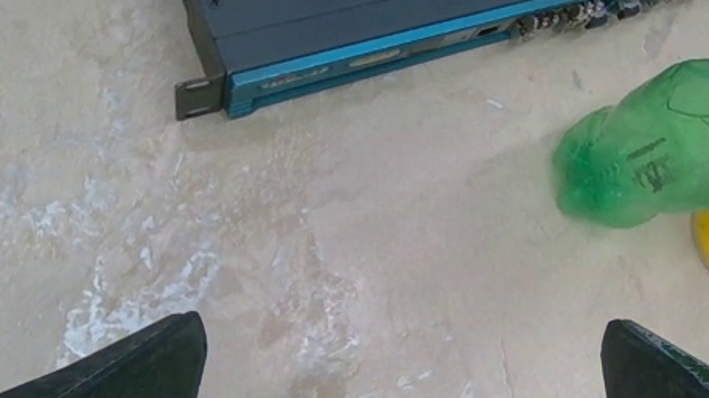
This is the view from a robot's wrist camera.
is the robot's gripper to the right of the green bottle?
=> no
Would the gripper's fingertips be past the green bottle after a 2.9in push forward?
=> no
